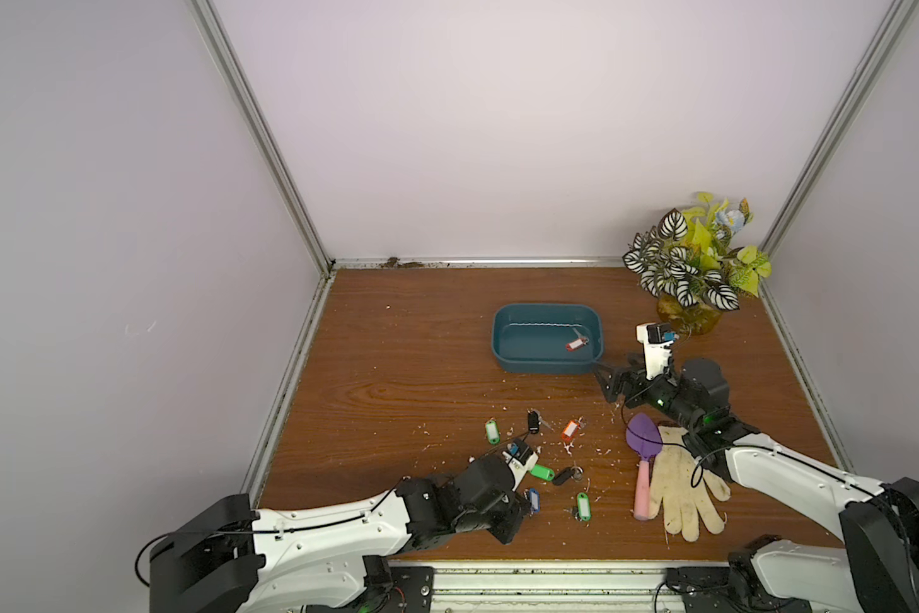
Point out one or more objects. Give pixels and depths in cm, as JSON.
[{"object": "purple trowel with pink handle", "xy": [645, 434], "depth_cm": 90.8}, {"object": "potted plant in yellow vase", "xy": [689, 261], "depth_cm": 91.0}]
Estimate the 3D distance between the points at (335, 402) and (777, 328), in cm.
107.5
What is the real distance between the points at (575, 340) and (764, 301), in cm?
52.5
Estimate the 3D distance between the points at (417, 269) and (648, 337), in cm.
71.7
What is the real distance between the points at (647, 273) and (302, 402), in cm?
80.2
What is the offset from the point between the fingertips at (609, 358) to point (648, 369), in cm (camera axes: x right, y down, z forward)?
4.5, 0.8, -9.3
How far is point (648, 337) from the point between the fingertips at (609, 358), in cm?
11.2
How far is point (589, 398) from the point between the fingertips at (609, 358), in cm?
17.0
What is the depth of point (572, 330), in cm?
109.6
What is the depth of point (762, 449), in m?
0.594
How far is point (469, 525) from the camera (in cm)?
65.8
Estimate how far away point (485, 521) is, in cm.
68.3
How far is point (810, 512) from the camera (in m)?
0.513
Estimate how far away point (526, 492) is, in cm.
84.8
